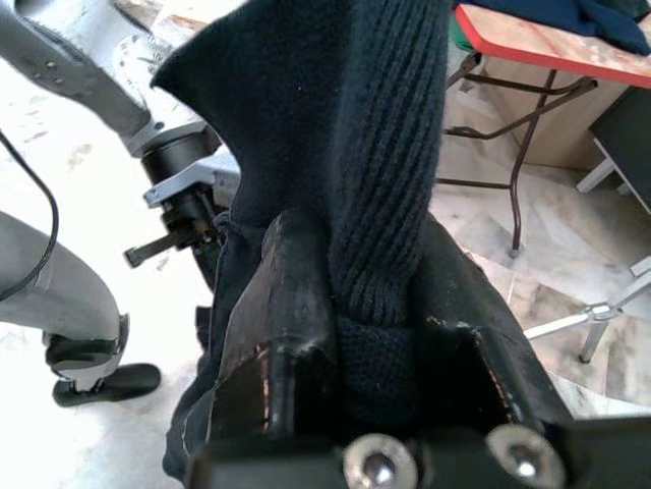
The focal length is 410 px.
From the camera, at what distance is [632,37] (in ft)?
2.246

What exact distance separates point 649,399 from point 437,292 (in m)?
1.400

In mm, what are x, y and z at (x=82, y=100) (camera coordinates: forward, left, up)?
(251, 151, 85)

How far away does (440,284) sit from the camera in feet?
0.203

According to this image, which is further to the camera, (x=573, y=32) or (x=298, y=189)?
(x=573, y=32)

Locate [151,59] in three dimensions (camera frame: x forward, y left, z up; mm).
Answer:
(256, 111, 112)

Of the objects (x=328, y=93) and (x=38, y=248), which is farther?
(x=38, y=248)

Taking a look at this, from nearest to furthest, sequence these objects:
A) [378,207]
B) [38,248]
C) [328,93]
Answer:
[378,207] < [328,93] < [38,248]

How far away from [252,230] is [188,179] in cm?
14.1

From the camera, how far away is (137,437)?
0.749 m

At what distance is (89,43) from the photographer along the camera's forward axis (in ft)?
0.759

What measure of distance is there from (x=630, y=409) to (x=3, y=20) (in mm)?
1392

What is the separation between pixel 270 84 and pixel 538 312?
4.101 ft

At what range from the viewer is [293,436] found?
0.200ft

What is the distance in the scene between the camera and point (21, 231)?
0.341m

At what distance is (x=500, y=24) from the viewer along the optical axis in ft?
2.036

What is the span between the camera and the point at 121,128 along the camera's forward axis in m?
0.266

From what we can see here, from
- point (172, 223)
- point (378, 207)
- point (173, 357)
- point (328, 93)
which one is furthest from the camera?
point (173, 357)

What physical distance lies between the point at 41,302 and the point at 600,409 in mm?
1226

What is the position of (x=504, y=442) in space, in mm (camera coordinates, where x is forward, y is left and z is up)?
(59, -26, -30)

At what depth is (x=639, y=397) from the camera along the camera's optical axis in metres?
1.087

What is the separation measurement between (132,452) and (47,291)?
1.671 feet

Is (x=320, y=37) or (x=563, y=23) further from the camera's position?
(x=563, y=23)
